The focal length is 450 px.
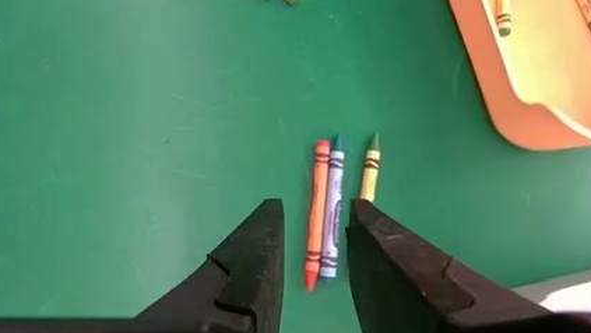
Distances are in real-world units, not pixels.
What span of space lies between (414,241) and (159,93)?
9.59 inches

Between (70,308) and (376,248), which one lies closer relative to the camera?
(376,248)

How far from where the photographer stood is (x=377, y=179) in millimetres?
296

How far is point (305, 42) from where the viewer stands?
31.0cm

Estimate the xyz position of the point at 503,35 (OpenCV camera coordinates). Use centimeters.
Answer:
(14.6, -9.2, 32.0)

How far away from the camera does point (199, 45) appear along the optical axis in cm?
30.2

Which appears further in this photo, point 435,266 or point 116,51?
point 116,51

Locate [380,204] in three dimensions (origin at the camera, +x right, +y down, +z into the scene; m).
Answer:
(0.054, 0.024, 0.293)

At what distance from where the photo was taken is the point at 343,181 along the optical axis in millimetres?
289

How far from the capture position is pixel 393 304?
0.079 metres

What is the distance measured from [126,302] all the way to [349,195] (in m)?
0.149

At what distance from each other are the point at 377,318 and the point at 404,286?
0.054ft

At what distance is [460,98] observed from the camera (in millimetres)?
312

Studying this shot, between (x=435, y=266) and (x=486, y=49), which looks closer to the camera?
(x=435, y=266)

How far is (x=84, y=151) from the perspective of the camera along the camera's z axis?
281mm

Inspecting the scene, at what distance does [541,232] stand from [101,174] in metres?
0.282

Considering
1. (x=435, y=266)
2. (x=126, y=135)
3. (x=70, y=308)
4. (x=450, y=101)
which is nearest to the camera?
(x=435, y=266)

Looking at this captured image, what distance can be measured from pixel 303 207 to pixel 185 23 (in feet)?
0.484

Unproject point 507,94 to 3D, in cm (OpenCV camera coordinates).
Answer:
(12.4, -4.2, 26.9)

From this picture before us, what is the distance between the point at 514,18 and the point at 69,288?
34.4 centimetres

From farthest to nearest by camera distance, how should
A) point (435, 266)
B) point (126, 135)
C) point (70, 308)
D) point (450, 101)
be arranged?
point (450, 101)
point (126, 135)
point (70, 308)
point (435, 266)

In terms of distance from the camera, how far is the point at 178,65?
0.298m

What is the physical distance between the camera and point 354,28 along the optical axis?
0.315 metres
